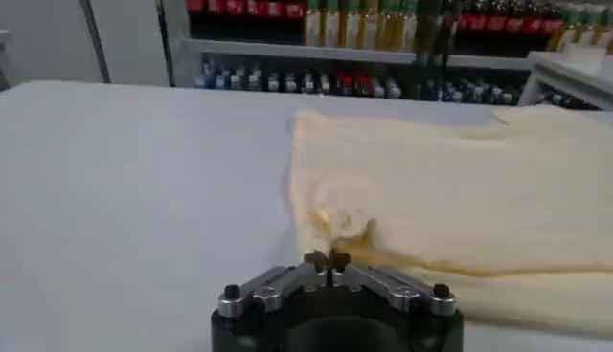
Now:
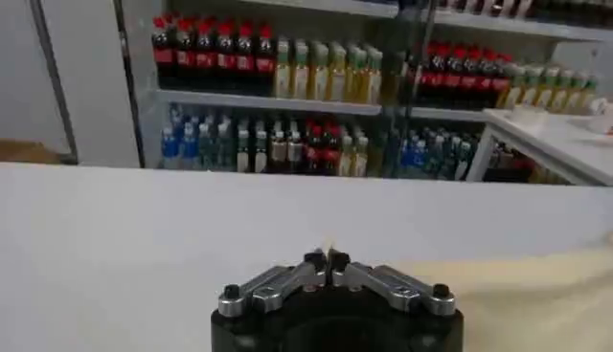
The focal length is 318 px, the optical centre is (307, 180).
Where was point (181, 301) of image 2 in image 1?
[214, 179]
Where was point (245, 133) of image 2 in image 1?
[275, 84]
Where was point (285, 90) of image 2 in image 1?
[316, 38]
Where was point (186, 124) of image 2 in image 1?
[217, 76]
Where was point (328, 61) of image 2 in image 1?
[360, 6]
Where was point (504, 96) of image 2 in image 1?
[556, 39]
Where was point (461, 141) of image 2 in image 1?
[502, 92]
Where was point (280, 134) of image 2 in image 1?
[310, 85]
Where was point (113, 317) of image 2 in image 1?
[153, 185]
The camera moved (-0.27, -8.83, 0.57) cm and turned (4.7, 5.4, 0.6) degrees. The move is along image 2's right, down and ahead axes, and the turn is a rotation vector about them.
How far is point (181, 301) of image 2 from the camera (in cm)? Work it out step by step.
Same point in image 1: (214, 179)
Lens distortion: small
Without the rotation = (214, 179) rotated by (-4.7, -5.4, -0.6) degrees = (180, 207)
Parallax in y = 207 − 301 = -94 px
Pixels from centre = 207 − 180 = 27 px
Depth = (focal length × move down − pixels from centre × move ahead) / parallax = (318 × (-8.83) − 27 × 0.57) / (-94) = (-2807.94 − 15.39) / (-94) = -2823.33 / (-94) = 30.0 cm
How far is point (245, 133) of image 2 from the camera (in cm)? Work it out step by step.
Same point in image 1: (275, 84)
Lens distortion: small
Without the rotation = (275, 84) rotated by (-4.7, -5.4, -0.6) degrees = (244, 111)
Parallax in y = 111 − 133 = -22 px
Pixels from centre = 111 − 180 = -69 px
Depth = (focal length × move down − pixels from centre × move ahead) / parallax = (318 × (-8.83) − (-69) × 0.57) / (-22) = (-2807.94 − (-39.33)) / (-22) = -2768.61 / (-22) = 125.8 cm
